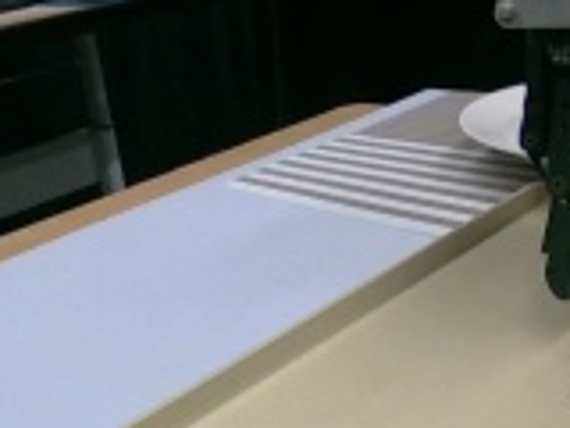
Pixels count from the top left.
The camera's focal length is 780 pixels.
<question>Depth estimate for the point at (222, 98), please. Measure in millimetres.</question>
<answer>2269 millimetres</answer>
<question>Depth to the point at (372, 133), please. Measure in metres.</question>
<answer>0.689 metres</answer>
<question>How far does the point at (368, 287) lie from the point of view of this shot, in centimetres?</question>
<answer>39.1 centimetres</answer>
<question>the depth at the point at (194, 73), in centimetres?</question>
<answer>219.2 centimetres</answer>
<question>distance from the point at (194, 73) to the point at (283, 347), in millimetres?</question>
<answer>1917 millimetres</answer>
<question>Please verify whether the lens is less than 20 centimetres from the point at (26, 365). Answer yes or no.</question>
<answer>no</answer>
